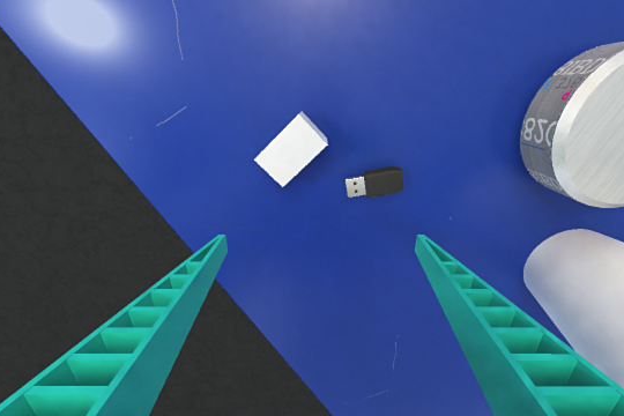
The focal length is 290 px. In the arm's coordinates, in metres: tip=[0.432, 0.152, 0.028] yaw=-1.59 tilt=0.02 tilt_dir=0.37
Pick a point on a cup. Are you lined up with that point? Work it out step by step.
Cup: at (619, 312)
Going straight down, the gripper lands at: (322, 181)
Offset right in the picture ≈ 0.146 m
Offset up in the picture ≈ -0.044 m
Picture right, in the arm's axes = (cos(yaw), sin(yaw)) = (cos(-1.59), sin(-1.59)) = (-0.019, -1.000)
Picture up, in the arm's axes = (-sin(yaw), cos(yaw)) = (1.000, -0.019)
Move = offset right × picture right + offset up × picture up = 0.146 × (-0.019, -1.000) + (-0.044) × (1.000, -0.019) = (-0.047, -0.145) m
New position = tip + move = (0.432, 0.152) + (-0.047, -0.145) = (0.385, 0.007) m
Length of the move = √((-0.047)² + (-0.145)²) = 0.152 m
Lined up (within 0.02 m)? 0.152 ≥ 0.02, so no
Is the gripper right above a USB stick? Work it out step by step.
USB stick: at (376, 183)
Going straight down, the gripper lands at: (322, 181)
Offset right in the picture ≈ 0.034 m
Offset up in the picture ≈ 0.003 m
Picture right, in the arm's axes = (cos(yaw), sin(yaw)) = (cos(-1.59), sin(-1.59)) = (-0.019, -1.000)
Picture up, in the arm's axes = (-sin(yaw), cos(yaw)) = (1.000, -0.019)
Move = offset right × picture right + offset up × picture up = 0.034 × (-0.019, -1.000) + 0.003 × (1.000, -0.019) = (0.002, -0.034) m
New position = tip + move = (0.432, 0.152) + (0.002, -0.034) = (0.434, 0.118) m
Length of the move = √(0.002² + (-0.034)²) = 0.034 m
Lined up (within 0.02 m)? 0.034 ≥ 0.02, so no
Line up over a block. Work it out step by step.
Block: at (291, 149)
Going straight down, the gripper lands at: (322, 181)
Offset right in the picture ≈ -0.016 m
Offset up in the picture ≈ 0.026 m
Picture right, in the arm's axes = (cos(yaw), sin(yaw)) = (cos(-1.59), sin(-1.59)) = (-0.019, -1.000)
Picture up, in the arm's axes = (-sin(yaw), cos(yaw)) = (1.000, -0.019)
Move = offset right × picture right + offset up × picture up = -0.016 × (-0.019, -1.000) + 0.026 × (1.000, -0.019) = (0.026, 0.016) m
New position = tip + move = (0.432, 0.152) + (0.026, 0.016) = (0.458, 0.168) m
Length of the move = √(0.026² + 0.016²) = 0.031 m
Lined up already (within 0.02 m)? 0.031 ≥ 0.02, so no
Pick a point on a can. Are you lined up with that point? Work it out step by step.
Can: at (613, 123)
Going straight down, the gripper lands at: (322, 181)
Offset right in the picture ≈ 0.143 m
Offset up in the picture ≈ 0.042 m
Picture right, in the arm's axes = (cos(yaw), sin(yaw)) = (cos(-1.59), sin(-1.59)) = (-0.019, -1.000)
Picture up, in the arm's axes = (-sin(yaw), cos(yaw)) = (1.000, -0.019)
Move = offset right × picture right + offset up × picture up = 0.143 × (-0.019, -1.000) + 0.042 × (1.000, -0.019) = (0.039, -0.144) m
New position = tip + move = (0.432, 0.152) + (0.039, -0.144) = (0.471, 0.008) m
Length of the move = √(0.039² + (-0.144)²) = 0.149 m
Lined up (within 0.02 m)? 0.149 ≥ 0.02, so no
